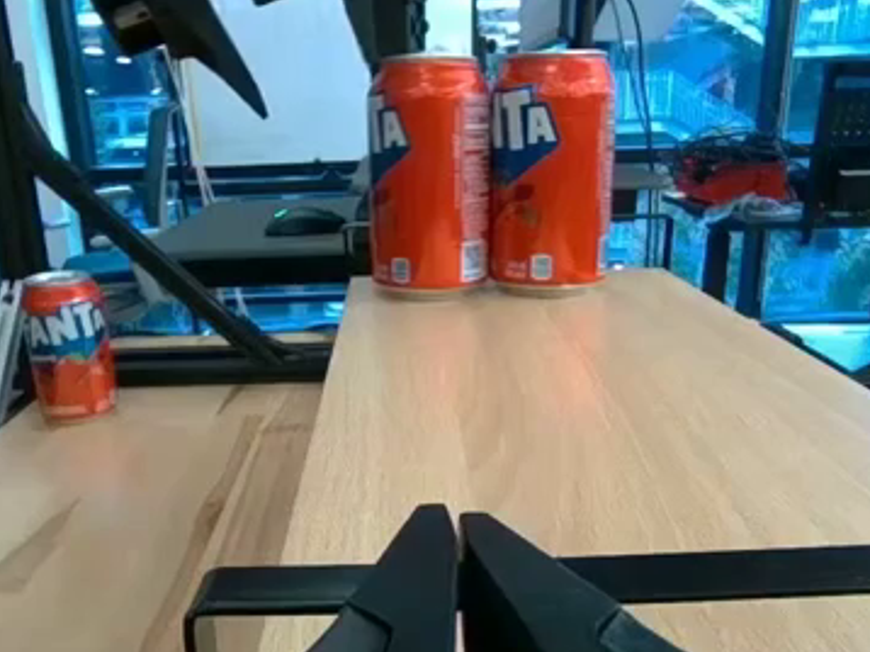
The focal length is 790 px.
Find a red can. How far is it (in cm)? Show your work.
Location: (66, 334)
Edge pixels: (56, 270), (80, 416)
Size in pixels = √((80 - 56)² + (416 - 270)²) = 148 px
Actual size ≈ 12.9 cm
Distance from the camera = focal length · actual size / size in pixels = 790 · 12.9 / 148 = 68.9 cm
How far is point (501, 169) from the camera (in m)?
0.41
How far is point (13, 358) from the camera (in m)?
0.71
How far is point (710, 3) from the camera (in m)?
3.13
